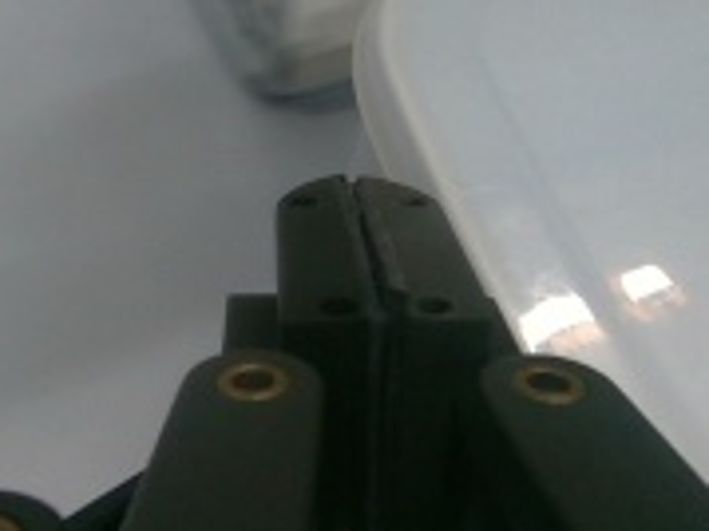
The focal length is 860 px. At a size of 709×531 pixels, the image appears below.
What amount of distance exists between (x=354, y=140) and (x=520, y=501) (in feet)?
0.392

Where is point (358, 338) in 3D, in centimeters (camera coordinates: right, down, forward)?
(0.0, 0.7, 8.6)

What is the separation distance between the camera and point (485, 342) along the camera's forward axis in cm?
8.6

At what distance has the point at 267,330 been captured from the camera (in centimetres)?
9.3

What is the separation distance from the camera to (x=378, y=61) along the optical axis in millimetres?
156

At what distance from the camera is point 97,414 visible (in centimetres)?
14.1

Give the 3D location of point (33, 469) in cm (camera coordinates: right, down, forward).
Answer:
(-5.2, 3.3, 13.5)

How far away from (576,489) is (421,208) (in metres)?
0.056

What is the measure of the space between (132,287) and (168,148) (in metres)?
0.032

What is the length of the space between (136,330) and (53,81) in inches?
2.30

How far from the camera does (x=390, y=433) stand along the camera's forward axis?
0.087 m

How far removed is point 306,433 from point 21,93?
0.414 ft

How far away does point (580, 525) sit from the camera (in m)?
0.062

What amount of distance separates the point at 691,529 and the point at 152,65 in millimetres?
147

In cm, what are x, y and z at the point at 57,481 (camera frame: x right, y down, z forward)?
(-4.8, 3.5, 13.4)

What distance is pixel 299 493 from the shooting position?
64 mm

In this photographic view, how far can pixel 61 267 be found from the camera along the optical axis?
153mm

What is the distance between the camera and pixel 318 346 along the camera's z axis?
86 mm
